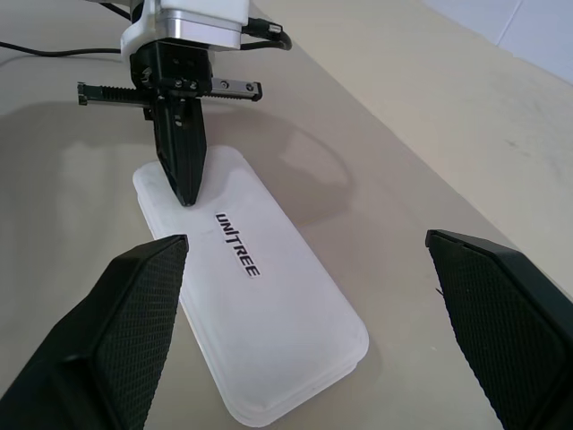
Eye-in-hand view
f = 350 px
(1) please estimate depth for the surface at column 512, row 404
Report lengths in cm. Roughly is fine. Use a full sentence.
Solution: From where the picture was taken, the surface at column 512, row 404 is about 7 cm away.
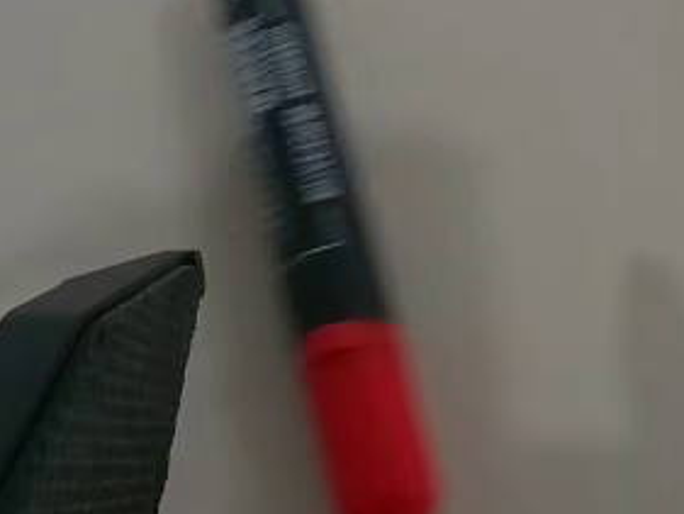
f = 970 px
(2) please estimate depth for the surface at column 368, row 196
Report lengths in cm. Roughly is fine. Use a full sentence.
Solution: From where the picture was taken, the surface at column 368, row 196 is about 18 cm away.
